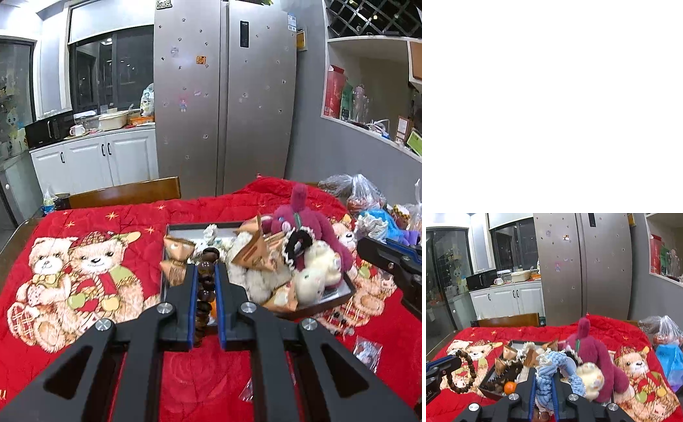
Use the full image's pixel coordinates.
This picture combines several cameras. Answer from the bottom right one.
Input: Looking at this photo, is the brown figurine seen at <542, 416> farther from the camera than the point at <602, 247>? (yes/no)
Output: No.
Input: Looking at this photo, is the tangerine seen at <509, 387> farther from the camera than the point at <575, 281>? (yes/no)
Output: No.
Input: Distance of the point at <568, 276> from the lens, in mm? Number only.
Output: 1190
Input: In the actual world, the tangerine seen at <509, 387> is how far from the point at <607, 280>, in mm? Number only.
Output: 1187
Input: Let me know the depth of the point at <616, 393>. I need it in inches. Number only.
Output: 9.7
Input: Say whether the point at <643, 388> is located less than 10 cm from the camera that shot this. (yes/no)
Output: No.
